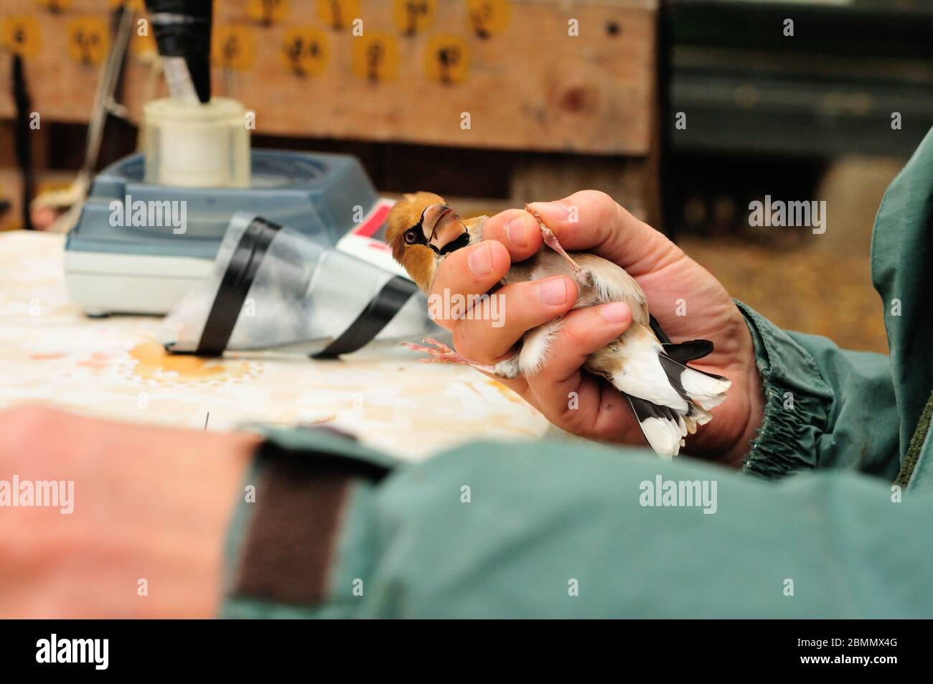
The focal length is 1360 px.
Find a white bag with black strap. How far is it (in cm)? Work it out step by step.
Position in the image: (292, 299)
Endpoints: (186, 297), (426, 302)
Size in pixels = √((426 − 186)² + (302 − 297)²) = 240 px
Actual size ≈ 14.1 cm
Depth = focal length × actual size / size in pixels = 1360 × 14.1 / 240 = 79.9 cm
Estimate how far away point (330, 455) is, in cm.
43.6
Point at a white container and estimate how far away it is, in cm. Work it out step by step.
Position in the image: (196, 143)
Endpoints: (143, 134), (248, 151)
Size in pixels = √((248 − 143)² + (151 − 134)²) = 106 px
Actual size ≈ 7.2 cm
Depth = focal length × actual size / size in pixels = 1360 × 7.2 / 106 = 92.4 cm
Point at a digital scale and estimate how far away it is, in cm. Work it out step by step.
Position in the image: (207, 214)
Endpoints: (64, 258), (375, 191)
Size in pixels = √((375 − 64)² + (258 − 191)²) = 318 px
Actual size ≈ 20.5 cm
Depth = focal length × actual size / size in pixels = 1360 × 20.5 / 318 = 87.7 cm
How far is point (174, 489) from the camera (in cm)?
44.2
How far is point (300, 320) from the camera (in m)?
0.795
